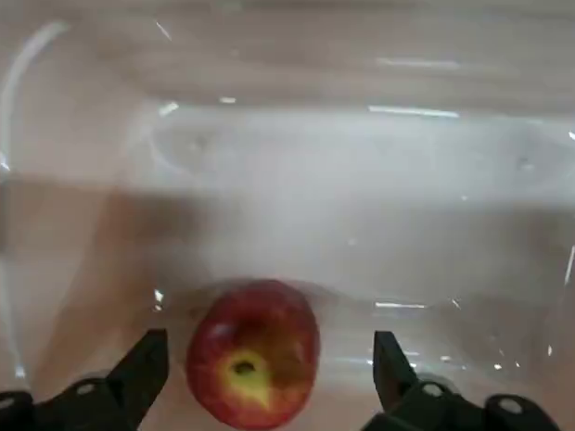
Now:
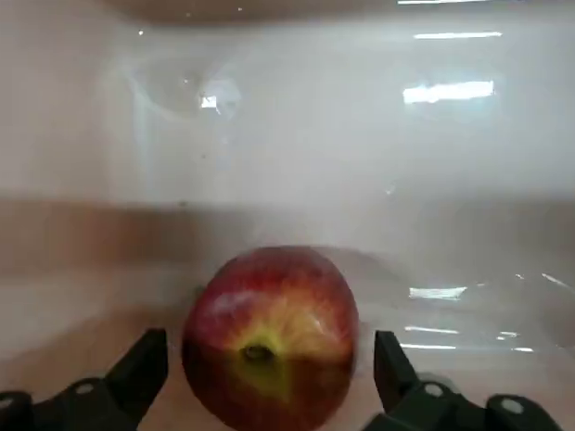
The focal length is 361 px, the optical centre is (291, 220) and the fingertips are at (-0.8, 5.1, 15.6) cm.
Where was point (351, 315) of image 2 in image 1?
[315, 341]
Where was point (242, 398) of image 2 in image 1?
[233, 400]
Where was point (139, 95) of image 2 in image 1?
[156, 155]
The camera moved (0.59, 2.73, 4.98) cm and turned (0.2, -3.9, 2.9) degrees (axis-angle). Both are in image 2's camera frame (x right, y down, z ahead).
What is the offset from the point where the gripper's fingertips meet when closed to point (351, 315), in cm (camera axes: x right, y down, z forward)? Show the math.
In image 1: (315, 341)
Lens distortion: small
Corrected for the turn = (315, 341) rotated by (-0.2, 3.9, -2.9) degrees = (346, 341)
Disparity in y = 341 - 315 = 26 px
Pixels from centre = 341 - 220 = 121 px
Depth = (focal length * move down - pixels from centre * move ahead) / disparity = (361 * 2.73 - 121 * 4.98) / 26 = (985.53 - 602.58) / 26 = 382.95 / 26 = 14.7 cm
Right of the camera = (x - centre x) * depth / focal length = (351 - 291) * 14.7 / 361 = 2.4 cm
Down from the camera = (y - centre y) * depth / focal length = (315 - 220) * 14.7 / 361 = 3.9 cm
Offset = (right, down, depth) - fingertips = (2.4, 3.9, 14.7) - (-0.8, 5.1, 15.6) = (3.2, -1.2, -0.9) cm
Between the fingers? maybe
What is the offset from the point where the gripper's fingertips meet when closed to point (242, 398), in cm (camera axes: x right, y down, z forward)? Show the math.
In image 1: (233, 400)
Lens distortion: small
Corrected for the turn = (233, 400) rotated by (-0.2, 3.9, -2.9) degrees = (267, 402)
Disparity in x = 267 - 242 = 25 px
Pixels from centre = 267 - 291 = -24 px
Depth = (focal length * move right - pixels from centre * move ahead) / disparity = (361 * 0.59 - (-24) * 4.98) / 25 = (212.99 - (-119.52)) / 25 = 332.51 / 25 = 13.3 cm
Right of the camera = (x - centre x) * depth / focal length = (242 - 291) * 13.3 / 361 = -1.8 cm
Down from the camera = (y - centre y) * depth / focal length = (398 - 220) * 13.3 / 361 = 6.6 cm
Offset = (right, down, depth) - fingertips = (-1.8, 6.6, 13.3) - (-0.8, 5.1, 15.6) = (-1.0, 1.5, -2.3) cm
Between the fingers? maybe
